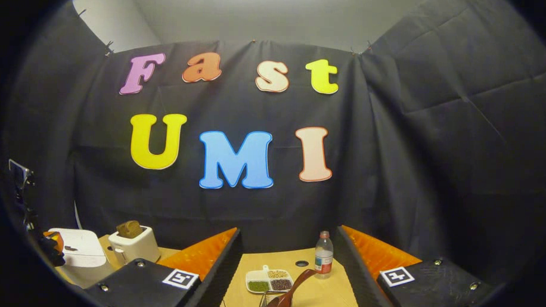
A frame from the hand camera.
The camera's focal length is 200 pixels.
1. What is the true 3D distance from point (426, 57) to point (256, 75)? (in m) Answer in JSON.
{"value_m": 0.923}
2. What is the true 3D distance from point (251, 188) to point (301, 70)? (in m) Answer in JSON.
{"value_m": 0.863}
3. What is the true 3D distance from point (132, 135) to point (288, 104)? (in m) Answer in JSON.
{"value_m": 0.941}
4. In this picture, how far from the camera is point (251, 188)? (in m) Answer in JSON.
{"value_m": 0.929}
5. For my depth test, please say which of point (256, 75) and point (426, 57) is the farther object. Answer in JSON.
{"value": "point (256, 75)"}
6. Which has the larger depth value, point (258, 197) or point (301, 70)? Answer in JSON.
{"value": "point (301, 70)"}
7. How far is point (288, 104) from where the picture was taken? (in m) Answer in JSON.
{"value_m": 1.035}
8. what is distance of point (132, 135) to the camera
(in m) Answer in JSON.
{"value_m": 0.874}
